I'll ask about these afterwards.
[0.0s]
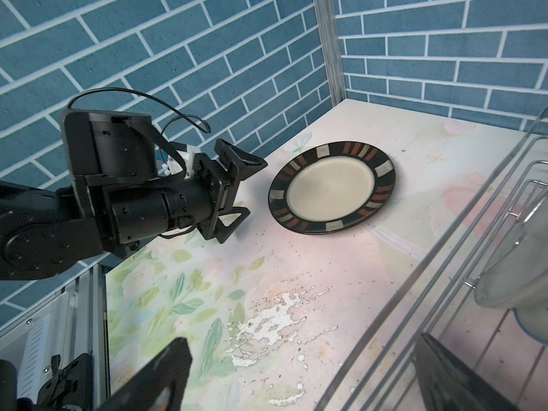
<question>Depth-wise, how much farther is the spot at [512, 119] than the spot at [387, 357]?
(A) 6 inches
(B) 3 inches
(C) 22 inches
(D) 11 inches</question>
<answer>A</answer>
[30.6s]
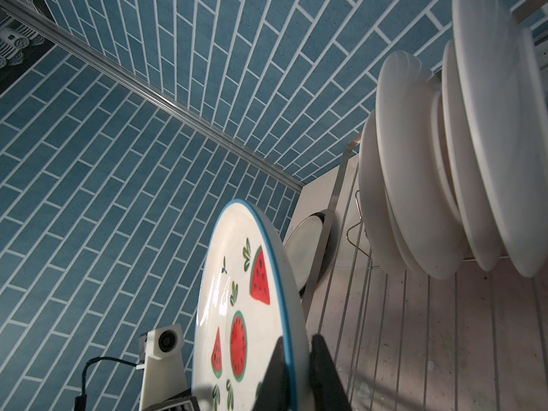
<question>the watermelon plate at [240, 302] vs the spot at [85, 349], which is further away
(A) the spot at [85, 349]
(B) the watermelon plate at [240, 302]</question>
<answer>A</answer>
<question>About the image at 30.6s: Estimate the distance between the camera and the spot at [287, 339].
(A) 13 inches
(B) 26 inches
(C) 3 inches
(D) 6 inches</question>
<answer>C</answer>
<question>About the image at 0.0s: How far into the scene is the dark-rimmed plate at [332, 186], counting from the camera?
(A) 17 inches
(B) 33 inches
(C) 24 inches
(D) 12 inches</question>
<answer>A</answer>
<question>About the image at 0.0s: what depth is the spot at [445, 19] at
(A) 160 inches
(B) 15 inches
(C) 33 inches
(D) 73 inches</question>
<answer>B</answer>
